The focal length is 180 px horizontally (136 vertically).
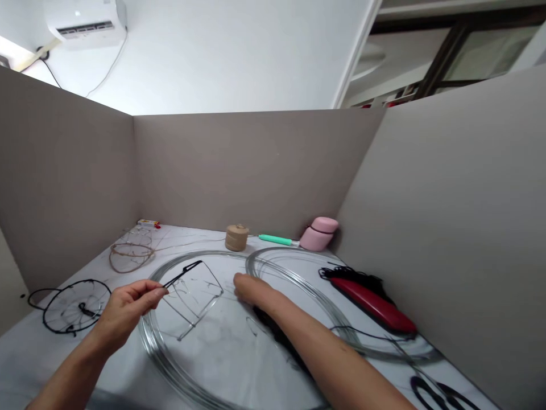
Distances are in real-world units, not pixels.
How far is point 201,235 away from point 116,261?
370 mm

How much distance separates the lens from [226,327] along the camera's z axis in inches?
15.06

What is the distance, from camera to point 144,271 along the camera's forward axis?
431mm

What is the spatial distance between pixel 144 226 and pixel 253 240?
1.592 feet

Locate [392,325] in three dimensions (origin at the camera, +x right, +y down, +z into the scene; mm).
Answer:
(216, 333, 548)

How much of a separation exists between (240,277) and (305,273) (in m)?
0.270

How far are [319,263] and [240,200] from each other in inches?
20.70

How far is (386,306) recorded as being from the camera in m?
0.597

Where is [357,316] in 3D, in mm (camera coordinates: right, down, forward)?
(166, 336, 562)

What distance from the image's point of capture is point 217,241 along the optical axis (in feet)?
2.341

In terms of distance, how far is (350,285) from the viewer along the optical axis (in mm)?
627

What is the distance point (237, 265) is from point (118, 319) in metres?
0.436

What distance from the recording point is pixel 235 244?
2.203ft

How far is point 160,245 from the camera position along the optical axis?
22.87 inches

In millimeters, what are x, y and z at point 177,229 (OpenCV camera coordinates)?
(-395, 154, 749)

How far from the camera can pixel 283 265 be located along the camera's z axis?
67.7 cm

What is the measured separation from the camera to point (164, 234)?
671mm
